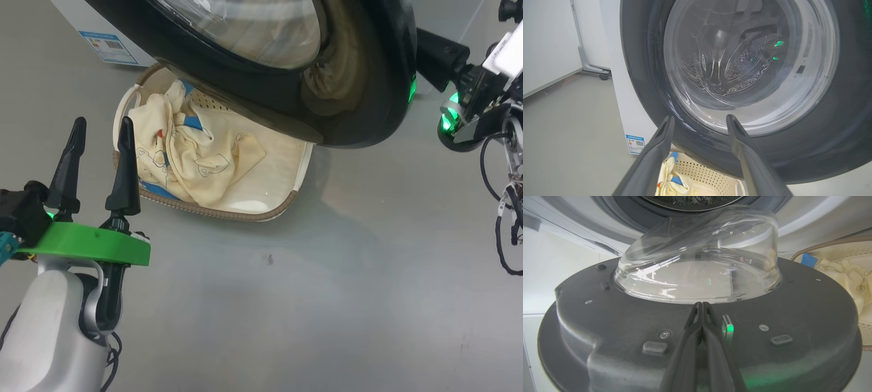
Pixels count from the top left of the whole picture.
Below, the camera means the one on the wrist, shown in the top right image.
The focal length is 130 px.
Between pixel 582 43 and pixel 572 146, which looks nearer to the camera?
pixel 572 146

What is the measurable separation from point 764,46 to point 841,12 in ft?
0.472

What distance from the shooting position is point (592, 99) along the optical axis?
0.825 m

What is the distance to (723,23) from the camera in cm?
31.1

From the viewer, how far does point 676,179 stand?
1.260 ft

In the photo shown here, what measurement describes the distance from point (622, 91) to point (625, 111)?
2.78 inches

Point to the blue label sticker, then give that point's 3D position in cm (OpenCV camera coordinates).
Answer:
(635, 141), at (-23.0, 12.6, 49.1)

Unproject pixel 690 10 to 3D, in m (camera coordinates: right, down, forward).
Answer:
(-0.018, -0.213, 0.284)

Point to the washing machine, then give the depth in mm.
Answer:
(632, 109), 413 mm

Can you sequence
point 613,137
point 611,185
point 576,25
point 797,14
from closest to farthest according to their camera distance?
point 797,14
point 611,185
point 613,137
point 576,25

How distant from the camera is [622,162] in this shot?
53.3 centimetres

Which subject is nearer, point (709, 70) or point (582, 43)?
point (709, 70)

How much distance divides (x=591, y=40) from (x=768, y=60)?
117.5 centimetres

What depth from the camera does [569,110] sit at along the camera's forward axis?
28.40 inches

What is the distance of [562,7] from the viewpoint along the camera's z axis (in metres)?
0.743

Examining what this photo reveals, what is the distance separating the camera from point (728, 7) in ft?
0.935

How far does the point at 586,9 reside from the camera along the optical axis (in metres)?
0.811

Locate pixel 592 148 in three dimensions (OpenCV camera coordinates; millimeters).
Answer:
(-453, 177, 559)

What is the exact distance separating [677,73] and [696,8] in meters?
0.156
